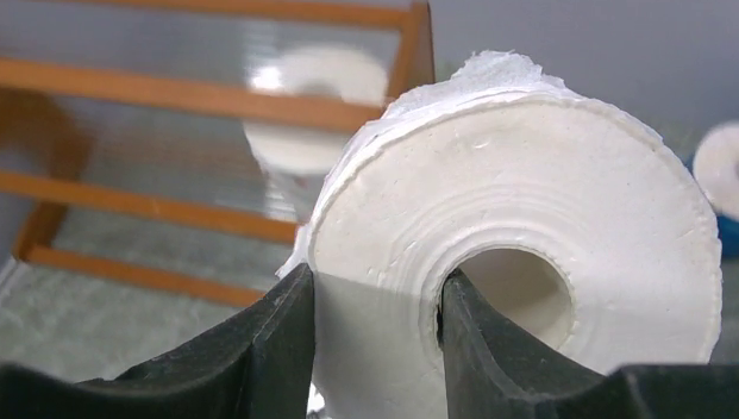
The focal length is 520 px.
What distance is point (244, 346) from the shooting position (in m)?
0.086

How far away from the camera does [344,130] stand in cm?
33.1

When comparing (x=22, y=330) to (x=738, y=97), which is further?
(x=22, y=330)

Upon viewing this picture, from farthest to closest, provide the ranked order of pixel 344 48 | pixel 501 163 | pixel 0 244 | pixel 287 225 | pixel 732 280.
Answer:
pixel 0 244, pixel 732 280, pixel 287 225, pixel 344 48, pixel 501 163

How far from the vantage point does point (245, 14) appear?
0.386m

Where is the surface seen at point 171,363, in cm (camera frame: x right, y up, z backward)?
(-3.0, -2.3, -8.0)

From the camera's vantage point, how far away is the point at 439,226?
126 millimetres

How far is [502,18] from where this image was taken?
1.957 feet

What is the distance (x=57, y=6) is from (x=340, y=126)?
31.6 cm

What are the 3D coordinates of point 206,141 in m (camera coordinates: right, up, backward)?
(-0.212, 0.090, -0.688)

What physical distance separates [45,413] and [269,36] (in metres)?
0.379

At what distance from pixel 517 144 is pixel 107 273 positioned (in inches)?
24.42

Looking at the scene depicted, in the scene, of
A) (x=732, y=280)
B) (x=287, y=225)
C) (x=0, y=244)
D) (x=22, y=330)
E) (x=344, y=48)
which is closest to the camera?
(x=344, y=48)

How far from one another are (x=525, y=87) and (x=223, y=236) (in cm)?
56.8

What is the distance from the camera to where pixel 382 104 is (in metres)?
0.335

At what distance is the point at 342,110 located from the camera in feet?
1.095

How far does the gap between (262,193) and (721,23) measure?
0.532 metres

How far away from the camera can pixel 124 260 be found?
652 millimetres

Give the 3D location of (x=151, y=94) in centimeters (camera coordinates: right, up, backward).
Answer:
(-15.1, 8.0, -36.8)

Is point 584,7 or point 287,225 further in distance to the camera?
point 584,7

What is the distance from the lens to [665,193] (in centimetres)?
11.9

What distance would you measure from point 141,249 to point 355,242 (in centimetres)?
59.5

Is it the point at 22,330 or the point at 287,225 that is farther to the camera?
the point at 22,330
